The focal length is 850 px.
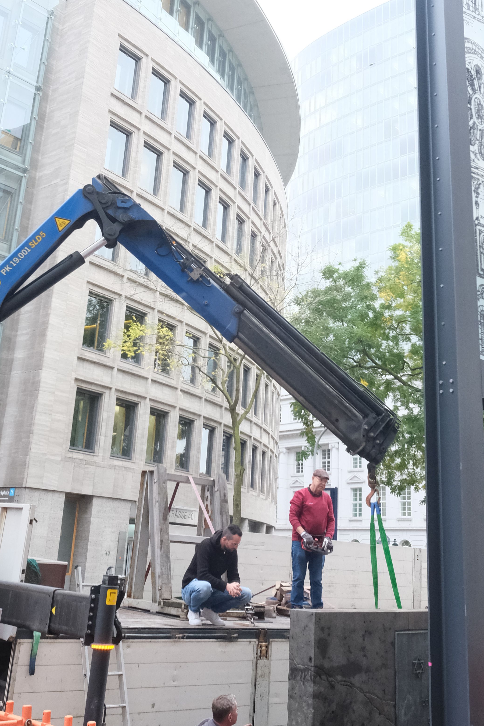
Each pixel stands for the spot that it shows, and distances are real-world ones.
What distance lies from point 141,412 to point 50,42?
44.0ft

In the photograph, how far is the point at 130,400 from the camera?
29.9 metres

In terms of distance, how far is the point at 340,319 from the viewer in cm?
2556

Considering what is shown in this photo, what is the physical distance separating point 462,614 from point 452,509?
0.59 m

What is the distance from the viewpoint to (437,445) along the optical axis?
5498mm

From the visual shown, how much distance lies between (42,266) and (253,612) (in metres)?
19.8

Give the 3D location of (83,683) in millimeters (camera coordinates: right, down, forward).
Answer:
(-1290, 2598, 7326)

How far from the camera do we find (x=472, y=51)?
20.2 feet

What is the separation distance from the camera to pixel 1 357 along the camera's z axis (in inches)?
1065

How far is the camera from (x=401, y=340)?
2558cm

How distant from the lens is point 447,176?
5.67m

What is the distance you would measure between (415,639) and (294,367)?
257cm

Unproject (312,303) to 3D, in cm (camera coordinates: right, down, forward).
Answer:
(223, -191, 2671)

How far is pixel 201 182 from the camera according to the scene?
34.4 meters

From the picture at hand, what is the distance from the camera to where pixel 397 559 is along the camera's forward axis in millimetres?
14352

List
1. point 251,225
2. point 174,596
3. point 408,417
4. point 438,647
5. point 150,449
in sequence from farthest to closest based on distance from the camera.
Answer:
point 251,225 > point 150,449 > point 408,417 > point 174,596 > point 438,647

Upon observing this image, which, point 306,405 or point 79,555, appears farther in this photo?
point 79,555

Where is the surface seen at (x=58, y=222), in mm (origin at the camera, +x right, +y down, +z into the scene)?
(-2175, -1677, 9963)

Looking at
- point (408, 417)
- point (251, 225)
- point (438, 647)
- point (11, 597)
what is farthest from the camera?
point (251, 225)

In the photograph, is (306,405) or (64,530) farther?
(64,530)

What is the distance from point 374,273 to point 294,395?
983 inches

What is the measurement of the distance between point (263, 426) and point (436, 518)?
1359 inches

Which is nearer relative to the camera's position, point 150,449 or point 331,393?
point 331,393
